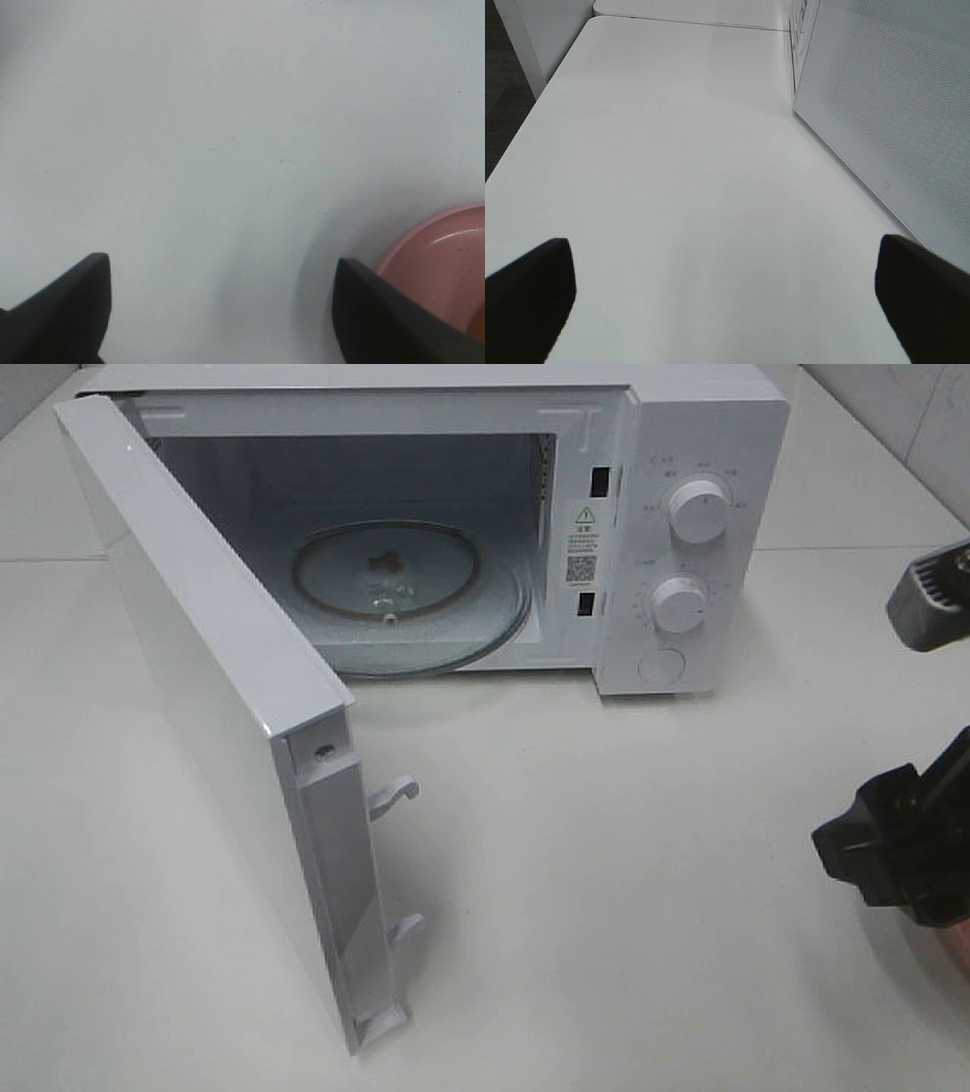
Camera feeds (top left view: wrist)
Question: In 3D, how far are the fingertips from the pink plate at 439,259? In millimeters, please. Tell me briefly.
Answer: The pink plate at 439,259 is located 205 mm from the end effector's fingertips.

